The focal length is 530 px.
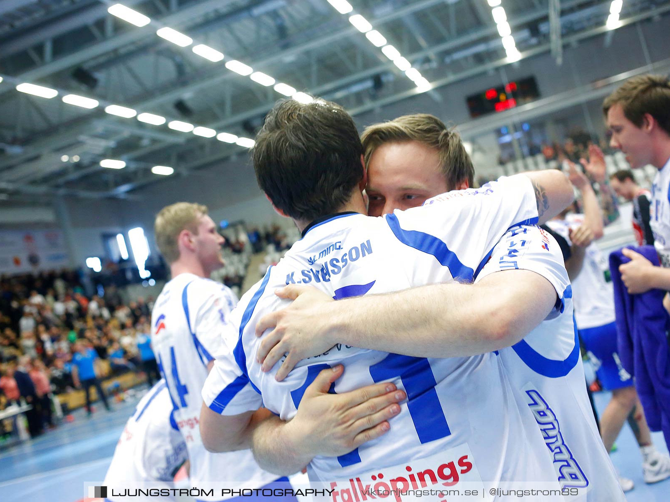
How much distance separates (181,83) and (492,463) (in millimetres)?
13795

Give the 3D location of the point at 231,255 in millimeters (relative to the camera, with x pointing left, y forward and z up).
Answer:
(2855, 14672, -121)

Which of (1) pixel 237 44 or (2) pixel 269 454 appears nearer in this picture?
(2) pixel 269 454

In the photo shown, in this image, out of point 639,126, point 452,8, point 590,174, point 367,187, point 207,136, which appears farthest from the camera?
point 207,136

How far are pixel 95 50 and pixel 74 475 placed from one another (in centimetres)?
799

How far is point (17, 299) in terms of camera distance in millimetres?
17484

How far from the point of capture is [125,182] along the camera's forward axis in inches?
806

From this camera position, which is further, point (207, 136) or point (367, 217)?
point (207, 136)

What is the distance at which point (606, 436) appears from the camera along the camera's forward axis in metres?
3.65

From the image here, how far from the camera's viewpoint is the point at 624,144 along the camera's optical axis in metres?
2.49

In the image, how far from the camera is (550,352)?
125 cm

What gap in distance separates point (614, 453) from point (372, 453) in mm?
3774

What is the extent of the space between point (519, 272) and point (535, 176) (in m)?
0.42

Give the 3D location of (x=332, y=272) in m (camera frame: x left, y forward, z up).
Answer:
(0.01, 1.25, -0.05)

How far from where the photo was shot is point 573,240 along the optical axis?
210 centimetres

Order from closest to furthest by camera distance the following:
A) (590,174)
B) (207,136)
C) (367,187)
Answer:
1. (367,187)
2. (590,174)
3. (207,136)

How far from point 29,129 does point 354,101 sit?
1024cm

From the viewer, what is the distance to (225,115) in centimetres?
1662

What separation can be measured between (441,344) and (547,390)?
40 cm

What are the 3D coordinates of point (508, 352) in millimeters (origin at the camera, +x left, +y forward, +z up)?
(-419, 1285, -247)

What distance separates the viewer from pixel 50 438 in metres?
10.7

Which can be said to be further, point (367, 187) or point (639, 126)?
point (639, 126)

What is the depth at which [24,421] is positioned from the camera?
37.9ft
